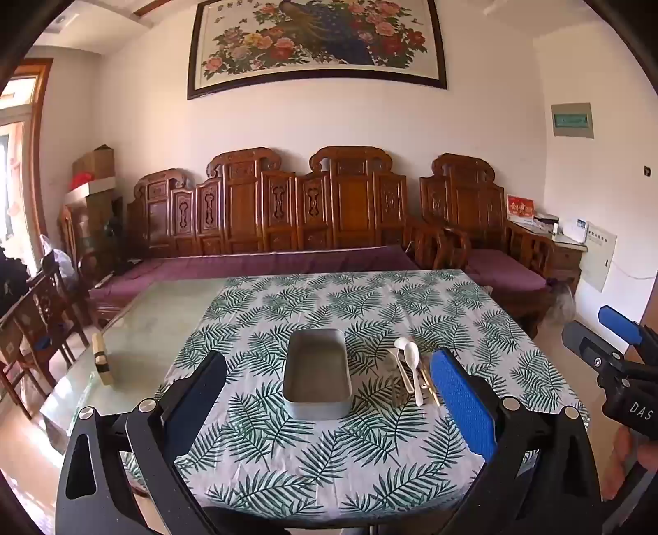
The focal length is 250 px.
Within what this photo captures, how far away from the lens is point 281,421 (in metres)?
0.404

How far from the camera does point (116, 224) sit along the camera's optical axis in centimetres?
134.7

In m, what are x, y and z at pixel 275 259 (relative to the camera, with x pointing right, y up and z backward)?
(-0.306, 0.120, -1.439)

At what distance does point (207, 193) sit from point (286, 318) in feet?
4.198

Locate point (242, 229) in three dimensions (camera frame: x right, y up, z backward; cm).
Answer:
(-56.4, 32.9, -156.9)

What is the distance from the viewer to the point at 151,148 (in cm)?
138.8

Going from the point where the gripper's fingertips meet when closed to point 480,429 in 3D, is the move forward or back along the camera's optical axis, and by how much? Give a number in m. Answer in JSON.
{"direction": "back", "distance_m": 0.064}

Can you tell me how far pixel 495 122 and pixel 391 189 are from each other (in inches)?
42.22

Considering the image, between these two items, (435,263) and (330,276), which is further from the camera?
(435,263)

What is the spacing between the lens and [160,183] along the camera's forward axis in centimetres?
147.3

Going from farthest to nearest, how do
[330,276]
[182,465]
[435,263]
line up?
[435,263] > [330,276] > [182,465]

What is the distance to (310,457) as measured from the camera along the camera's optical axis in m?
0.337

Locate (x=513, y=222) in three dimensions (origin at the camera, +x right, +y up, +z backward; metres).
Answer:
(1.353, 0.420, -1.461)

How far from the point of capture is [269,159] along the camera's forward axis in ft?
4.780

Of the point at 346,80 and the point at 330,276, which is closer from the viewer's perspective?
the point at 330,276

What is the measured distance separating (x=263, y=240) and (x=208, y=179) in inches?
23.52

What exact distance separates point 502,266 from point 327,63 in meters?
1.678

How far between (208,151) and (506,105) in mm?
2290

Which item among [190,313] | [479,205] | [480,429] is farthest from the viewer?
[479,205]

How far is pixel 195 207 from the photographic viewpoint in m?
1.536

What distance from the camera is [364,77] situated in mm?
1247

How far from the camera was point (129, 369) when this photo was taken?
479mm

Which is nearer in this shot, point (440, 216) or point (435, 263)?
point (435, 263)

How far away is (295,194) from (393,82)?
41.13 inches

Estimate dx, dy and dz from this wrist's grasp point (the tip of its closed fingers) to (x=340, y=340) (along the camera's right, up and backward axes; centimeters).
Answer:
(2.8, -10.5, -44.1)

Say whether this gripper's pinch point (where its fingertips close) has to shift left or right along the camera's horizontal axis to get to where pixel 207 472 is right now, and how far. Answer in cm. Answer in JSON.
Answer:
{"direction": "left", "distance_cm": 19.8}

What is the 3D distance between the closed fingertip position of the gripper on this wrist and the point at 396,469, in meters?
0.335
